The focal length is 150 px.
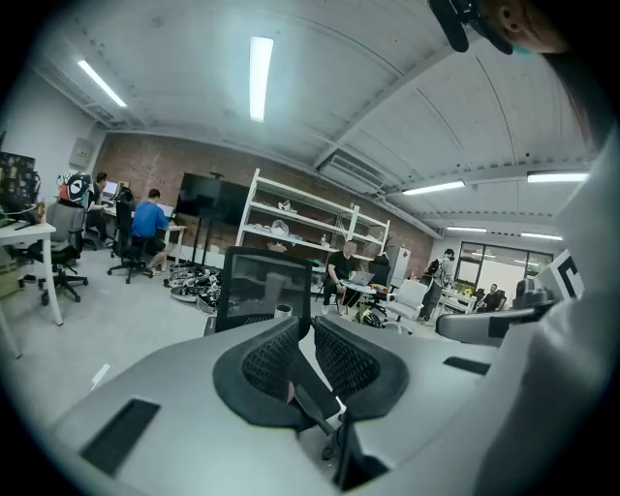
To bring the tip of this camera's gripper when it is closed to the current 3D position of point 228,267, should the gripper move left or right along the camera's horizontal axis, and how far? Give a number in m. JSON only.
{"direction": "left", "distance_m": 0.402}

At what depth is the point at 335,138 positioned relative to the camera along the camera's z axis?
2.288 metres

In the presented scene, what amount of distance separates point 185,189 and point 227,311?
2764 mm

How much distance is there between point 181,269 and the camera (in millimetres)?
2095

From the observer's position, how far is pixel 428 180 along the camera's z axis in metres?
2.555

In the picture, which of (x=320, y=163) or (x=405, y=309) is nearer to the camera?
(x=405, y=309)

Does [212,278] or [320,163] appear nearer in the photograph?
[212,278]

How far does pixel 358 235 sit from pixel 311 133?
226.5 cm

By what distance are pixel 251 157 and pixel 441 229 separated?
23.504 ft

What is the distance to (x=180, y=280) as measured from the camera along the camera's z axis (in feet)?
5.709

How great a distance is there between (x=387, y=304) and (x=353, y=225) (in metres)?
1.742

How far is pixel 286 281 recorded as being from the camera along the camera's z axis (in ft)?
2.696

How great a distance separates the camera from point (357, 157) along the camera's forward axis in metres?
2.491

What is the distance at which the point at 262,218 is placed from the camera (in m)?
3.088

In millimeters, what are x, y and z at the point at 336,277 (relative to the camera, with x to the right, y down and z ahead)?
(447, 522, 2353)

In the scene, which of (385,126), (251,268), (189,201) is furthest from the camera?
(189,201)

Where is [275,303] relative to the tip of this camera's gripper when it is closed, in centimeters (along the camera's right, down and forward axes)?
(-19.3, 26.5, 65.6)

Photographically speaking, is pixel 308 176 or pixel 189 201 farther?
pixel 308 176

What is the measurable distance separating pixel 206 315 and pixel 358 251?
375.4 centimetres

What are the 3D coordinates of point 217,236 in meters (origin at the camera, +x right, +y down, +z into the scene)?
(-1.890, -0.182, 2.747)

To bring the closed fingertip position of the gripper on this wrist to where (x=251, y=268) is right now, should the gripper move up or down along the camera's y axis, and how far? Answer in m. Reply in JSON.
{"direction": "down", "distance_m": 0.067}

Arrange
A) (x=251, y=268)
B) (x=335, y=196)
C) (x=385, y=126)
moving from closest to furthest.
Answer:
(x=251, y=268)
(x=385, y=126)
(x=335, y=196)

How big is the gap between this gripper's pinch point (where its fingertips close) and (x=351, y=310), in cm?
298.6

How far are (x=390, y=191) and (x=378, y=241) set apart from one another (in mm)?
1463

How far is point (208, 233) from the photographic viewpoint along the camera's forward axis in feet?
8.347

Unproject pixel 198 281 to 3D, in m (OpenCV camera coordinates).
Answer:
(-1.679, 0.541, 1.886)

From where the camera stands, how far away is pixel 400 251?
3868mm
